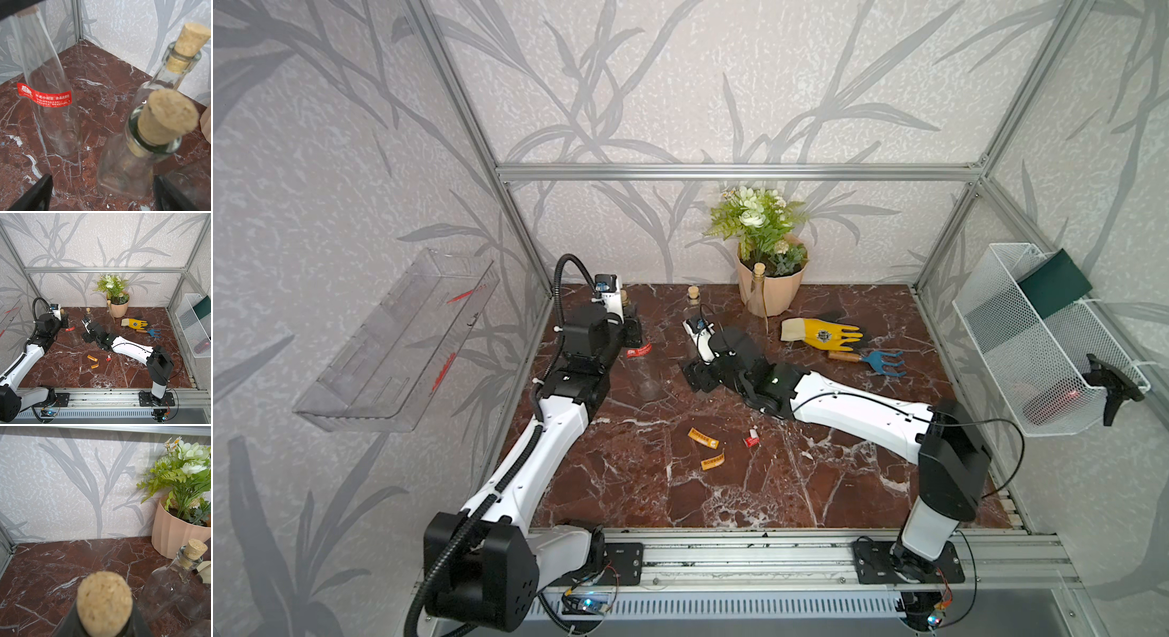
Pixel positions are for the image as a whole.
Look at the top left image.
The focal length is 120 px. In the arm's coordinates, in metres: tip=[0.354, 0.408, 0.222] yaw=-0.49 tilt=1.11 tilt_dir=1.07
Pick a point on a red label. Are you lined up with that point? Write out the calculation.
Red label: pixel (44, 98)
Spot straight below the gripper: (100, 197)
Gap right in the image: about -0.075 m
Gap up in the image: about 0.088 m
Image right, in the arm's axes = (cos(yaw), sin(yaw)) = (cos(-0.49), sin(-0.49)) = (0.882, -0.471)
Image up, in the arm's axes = (-sin(yaw), cos(yaw)) = (0.471, 0.882)
Move = gap right * image right + gap up * image up = -0.075 * (0.882, -0.471) + 0.088 * (0.471, 0.882) = (-0.025, 0.113) m
Goal = tip + move = (0.354, 0.408) + (-0.025, 0.113) = (0.329, 0.521) m
Distance to move = sqrt((-0.025)^2 + 0.113^2) = 0.116 m
Lined up (within 0.02 m)? 0.116 >= 0.02, so no
